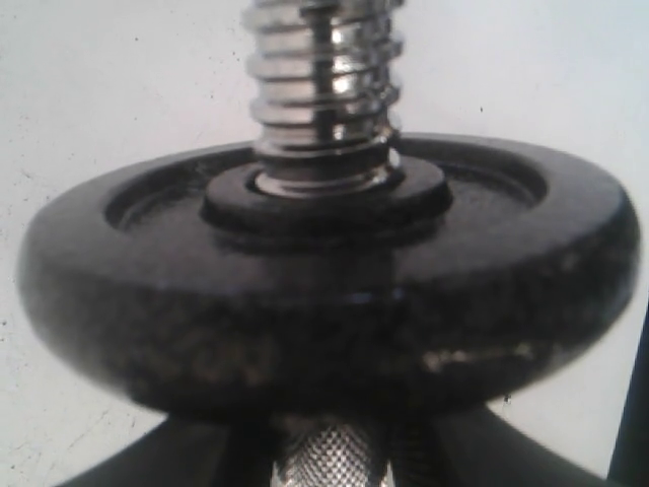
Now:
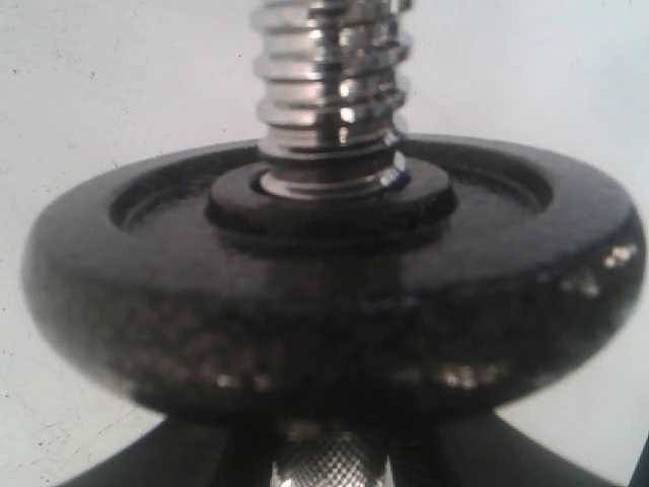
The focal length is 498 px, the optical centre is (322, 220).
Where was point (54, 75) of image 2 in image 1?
out of view
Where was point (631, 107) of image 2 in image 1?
[565, 19]
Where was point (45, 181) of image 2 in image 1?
out of view
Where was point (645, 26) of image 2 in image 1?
out of view
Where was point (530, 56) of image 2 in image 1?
out of view
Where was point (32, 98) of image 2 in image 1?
out of view
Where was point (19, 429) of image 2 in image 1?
out of view
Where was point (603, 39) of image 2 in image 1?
out of view
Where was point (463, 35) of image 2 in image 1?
out of view
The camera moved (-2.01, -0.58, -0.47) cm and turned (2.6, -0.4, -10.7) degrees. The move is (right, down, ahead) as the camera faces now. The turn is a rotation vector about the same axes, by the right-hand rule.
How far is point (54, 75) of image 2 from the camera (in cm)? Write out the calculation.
Same point in image 1: out of view, so can't triangulate
Depth by eye: about 15.1 cm
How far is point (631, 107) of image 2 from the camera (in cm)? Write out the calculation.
Same point in image 1: (565, 19)
Lens distortion: small
Corrected for the turn = (565, 19) rotated by (-2.6, 0.4, 10.7) degrees = (596, 92)
Parallax in x = 596 - 631 = -35 px
Pixels from centre = 596 - 322 = 274 px
Depth = (focal length * move right - pixels from centre * move ahead) / parallax = (498 * (-2.01) - 274 * (-0.47)) / (-35) = (-1000.98 - (-128.78)) / (-35) = -872.2 / (-35) = 24.9 cm
